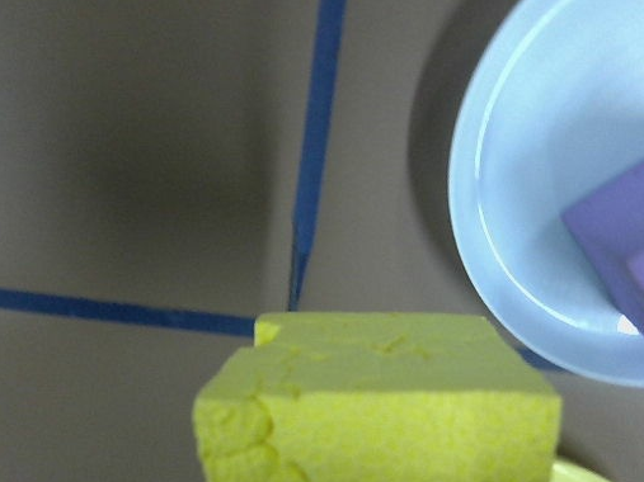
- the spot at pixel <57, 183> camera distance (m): 0.245
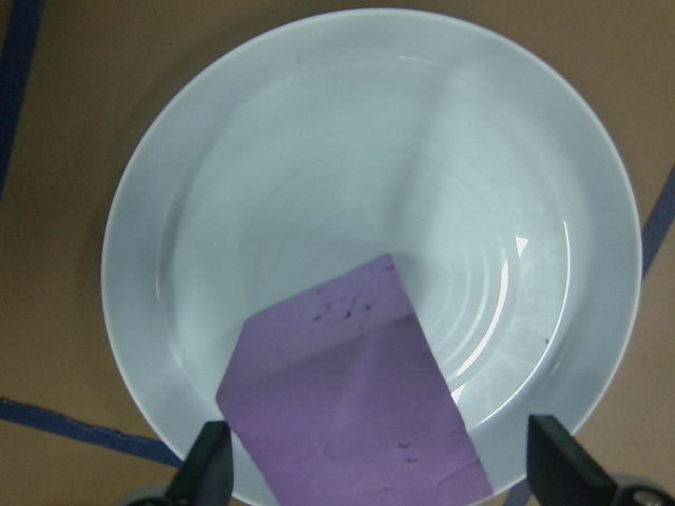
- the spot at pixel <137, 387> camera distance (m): 0.178
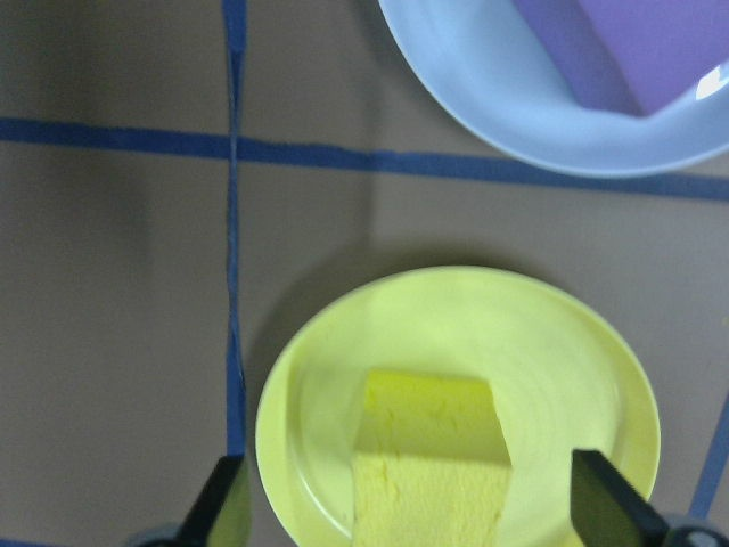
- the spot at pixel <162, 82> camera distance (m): 0.225
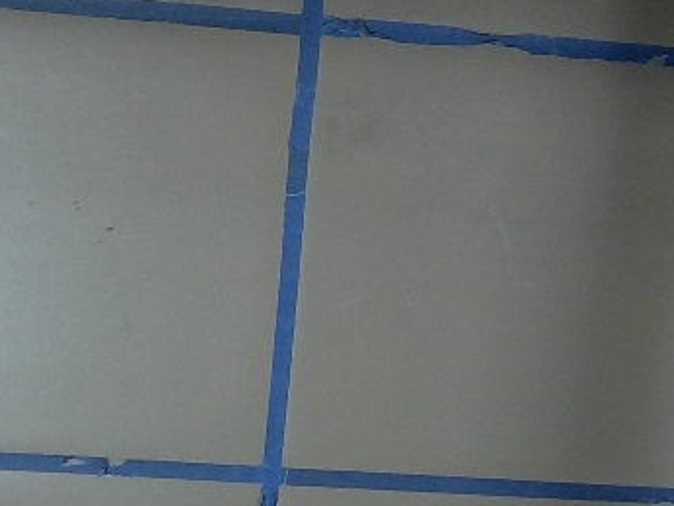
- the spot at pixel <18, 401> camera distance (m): 0.475
